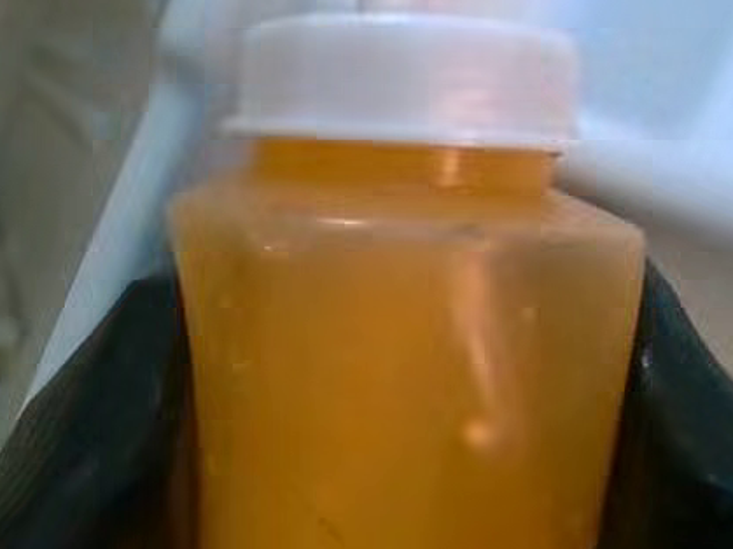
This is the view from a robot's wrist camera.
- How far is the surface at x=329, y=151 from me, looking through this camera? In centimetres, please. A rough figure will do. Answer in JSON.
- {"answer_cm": 6}
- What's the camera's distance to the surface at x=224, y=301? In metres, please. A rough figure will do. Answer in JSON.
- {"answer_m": 0.06}
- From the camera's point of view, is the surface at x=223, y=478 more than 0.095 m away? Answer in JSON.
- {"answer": false}
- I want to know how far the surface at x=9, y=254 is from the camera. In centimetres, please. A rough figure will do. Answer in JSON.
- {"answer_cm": 35}
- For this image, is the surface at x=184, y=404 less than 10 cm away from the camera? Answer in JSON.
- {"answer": true}
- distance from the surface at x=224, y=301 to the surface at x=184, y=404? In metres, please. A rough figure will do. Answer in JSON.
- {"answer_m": 0.01}
